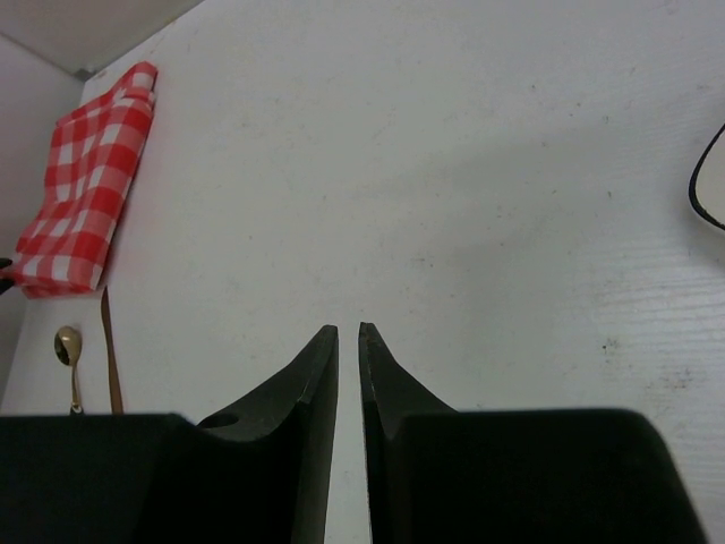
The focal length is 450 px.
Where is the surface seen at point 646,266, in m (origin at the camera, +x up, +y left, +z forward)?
(0.004, -0.137, 0.216)

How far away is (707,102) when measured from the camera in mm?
218

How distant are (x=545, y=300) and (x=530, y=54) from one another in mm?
157

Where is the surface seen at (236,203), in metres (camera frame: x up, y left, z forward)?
(0.066, 0.117, 0.408)

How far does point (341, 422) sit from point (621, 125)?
9.40 inches

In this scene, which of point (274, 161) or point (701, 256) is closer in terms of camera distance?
point (701, 256)

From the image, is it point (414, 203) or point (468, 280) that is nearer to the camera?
point (468, 280)

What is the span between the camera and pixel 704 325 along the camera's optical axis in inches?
7.79

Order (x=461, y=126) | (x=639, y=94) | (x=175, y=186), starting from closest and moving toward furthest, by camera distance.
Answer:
1. (x=639, y=94)
2. (x=461, y=126)
3. (x=175, y=186)

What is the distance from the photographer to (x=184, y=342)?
0.401 m

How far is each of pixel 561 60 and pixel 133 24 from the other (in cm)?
61.4

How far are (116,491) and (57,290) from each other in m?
0.612

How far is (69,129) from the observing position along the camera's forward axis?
60.5 cm

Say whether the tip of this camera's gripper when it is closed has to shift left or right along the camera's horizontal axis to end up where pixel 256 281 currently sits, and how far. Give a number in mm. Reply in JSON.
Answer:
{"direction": "left", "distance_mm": 84}

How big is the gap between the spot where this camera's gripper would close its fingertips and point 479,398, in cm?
12.7

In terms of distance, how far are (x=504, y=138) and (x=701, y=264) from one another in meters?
0.127

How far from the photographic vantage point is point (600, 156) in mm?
240

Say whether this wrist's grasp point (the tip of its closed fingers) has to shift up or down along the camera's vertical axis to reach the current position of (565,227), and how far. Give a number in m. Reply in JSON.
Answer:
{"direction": "up", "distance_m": 0.045}

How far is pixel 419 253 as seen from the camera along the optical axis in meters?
0.288

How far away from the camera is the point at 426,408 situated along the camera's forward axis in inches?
3.09

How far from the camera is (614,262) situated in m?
0.224

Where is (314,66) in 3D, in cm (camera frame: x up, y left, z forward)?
(18.5, 4.5, 39.3)

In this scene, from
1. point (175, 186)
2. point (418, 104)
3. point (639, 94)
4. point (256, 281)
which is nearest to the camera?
point (639, 94)

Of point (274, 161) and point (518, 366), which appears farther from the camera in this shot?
point (274, 161)

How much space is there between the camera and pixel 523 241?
252mm

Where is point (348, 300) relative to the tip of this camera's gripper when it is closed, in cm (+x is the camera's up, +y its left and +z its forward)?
(0.2, 0.6, 16.1)

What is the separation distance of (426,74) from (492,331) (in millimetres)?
192
